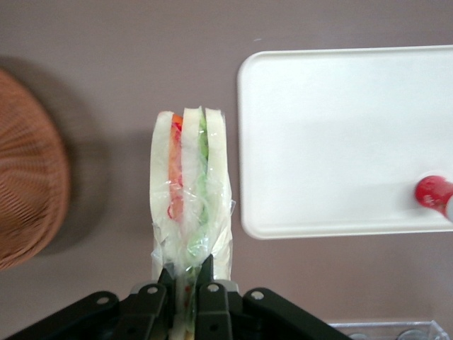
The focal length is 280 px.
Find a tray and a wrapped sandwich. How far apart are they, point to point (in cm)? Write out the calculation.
Tray: at (333, 134), depth ≈ 39.1 cm
Wrapped sandwich: at (190, 197), depth ≈ 15.4 cm
Offset across the image ≈ 18.4 cm
Depth offset = 39.1 − 15.4 = 23.7 cm
Total distance = √(offset across the image² + depth offset²) = √(18.4² + 23.7²) = 30.0 cm
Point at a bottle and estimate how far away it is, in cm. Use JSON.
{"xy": [433, 192], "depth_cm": 38.5}
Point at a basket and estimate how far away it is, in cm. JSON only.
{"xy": [28, 191], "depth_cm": 39.0}
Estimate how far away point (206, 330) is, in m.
0.083
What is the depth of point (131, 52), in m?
0.364
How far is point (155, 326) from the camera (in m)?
0.093
